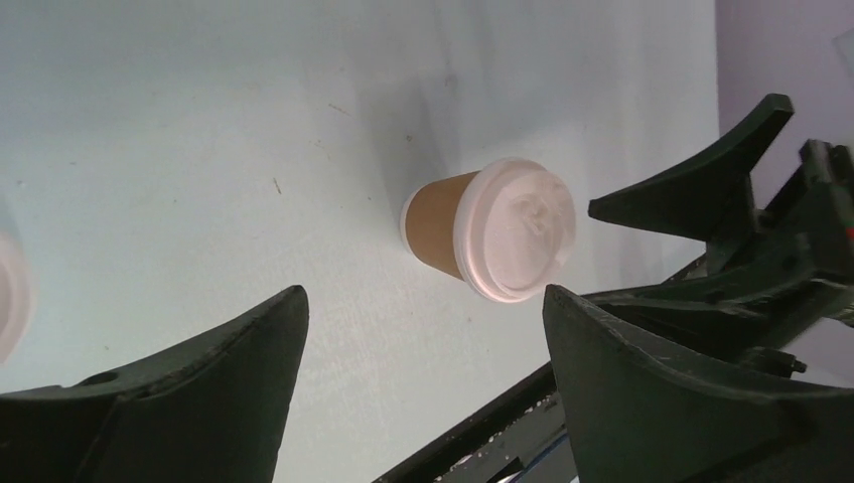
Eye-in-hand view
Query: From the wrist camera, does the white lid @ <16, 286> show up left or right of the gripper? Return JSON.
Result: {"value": "left"}
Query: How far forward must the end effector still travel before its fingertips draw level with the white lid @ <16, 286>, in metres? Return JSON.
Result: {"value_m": 0.022}
